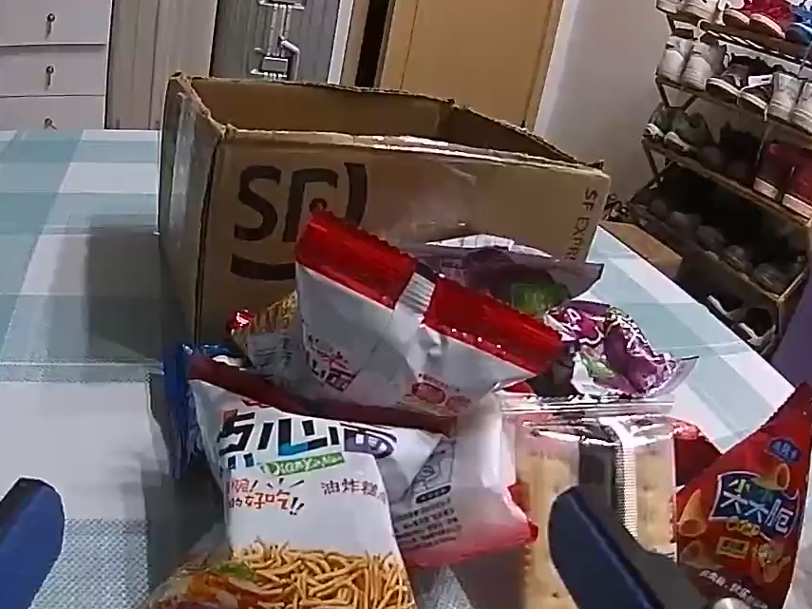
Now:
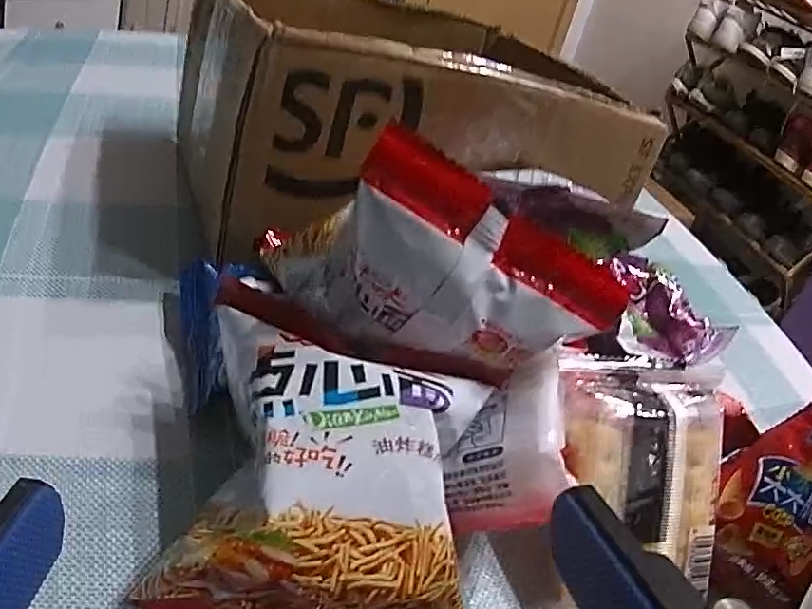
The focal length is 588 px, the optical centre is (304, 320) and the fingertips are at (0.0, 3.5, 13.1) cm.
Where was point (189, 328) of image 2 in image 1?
[172, 404]
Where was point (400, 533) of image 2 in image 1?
[351, 562]
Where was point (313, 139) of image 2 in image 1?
[271, 226]
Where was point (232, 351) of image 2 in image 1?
[204, 418]
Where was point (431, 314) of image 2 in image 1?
[372, 372]
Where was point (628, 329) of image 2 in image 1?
[582, 371]
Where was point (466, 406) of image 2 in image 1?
[415, 452]
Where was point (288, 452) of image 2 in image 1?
[248, 497]
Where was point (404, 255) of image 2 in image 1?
[340, 323]
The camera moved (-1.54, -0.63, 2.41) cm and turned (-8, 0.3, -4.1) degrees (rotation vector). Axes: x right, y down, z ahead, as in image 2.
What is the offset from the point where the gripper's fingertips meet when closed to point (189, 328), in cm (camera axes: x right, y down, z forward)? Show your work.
In image 1: (172, 404)
Lens distortion: too large to triangulate
Depth ≈ 22.6 cm
Right of the camera = (x − centre x) × depth ÷ focal length = (189 − 304) × 22.6 ÷ 588 = -4.4 cm
Down from the camera = (y − centre y) × depth ÷ focal length = (328 − 320) × 22.6 ÷ 588 = 0.3 cm
From the fingertips = (right, down, depth) − fingertips = (-4.4, 0.3, 22.6) − (0.0, 3.5, 13.1) = (-4.4, -3.2, 9.5) cm
Between the fingers? no
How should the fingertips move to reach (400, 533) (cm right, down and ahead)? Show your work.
In image 1: (351, 562)
Lens distortion: small
With the camera's turn undone = (351, 562) rotated by (8, -0.3, 4.1) degrees = (332, 473)
Disparity in x = 332 − 400 = -68 px
Pixels from centre = 332 − 304 = 28 px
Depth = (focal length × move right − pixels from centre × move ahead) ÷ disparity = (588 × (-1.54) − 28 × 2.41) ÷ (-68) = (-905.52 − 67.48) ÷ (-68) = -973 ÷ (-68) = 14.3 cm
Right of the camera ≈ 2.5 cm
Down from the camera ≈ 5.5 cm
From the fingertips = (right, down, depth) − fingertips = (2.5, 5.5, 14.3) − (0.0, 3.5, 13.1) = (2.5, 2.0, 1.2) cm
Between the fingers? no
